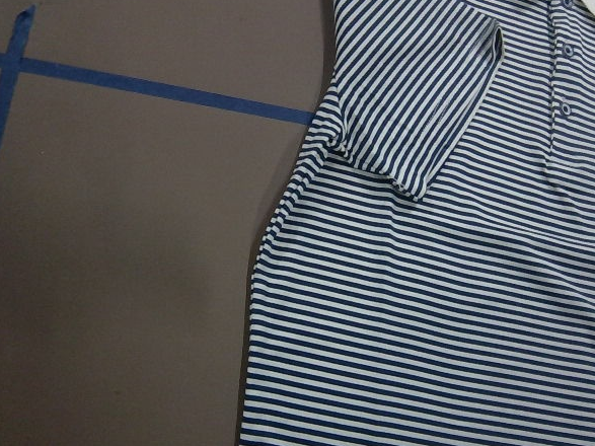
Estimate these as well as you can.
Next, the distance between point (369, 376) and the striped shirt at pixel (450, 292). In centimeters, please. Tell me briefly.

The 3D distance between point (369, 376) and the striped shirt at pixel (450, 292) comes to 8.1 centimetres.

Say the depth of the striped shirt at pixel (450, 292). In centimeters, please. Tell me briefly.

The striped shirt at pixel (450, 292) sits 32.1 centimetres from the camera.

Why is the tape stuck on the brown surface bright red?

The tape isn't red; it's blue.

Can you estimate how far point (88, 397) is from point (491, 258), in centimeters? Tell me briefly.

Point (491, 258) and point (88, 397) sit about 27.2 centimetres from each other.

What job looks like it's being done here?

It looks like a garment is being folded or laid flat on a surface.

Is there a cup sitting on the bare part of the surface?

No, there's no cup there.

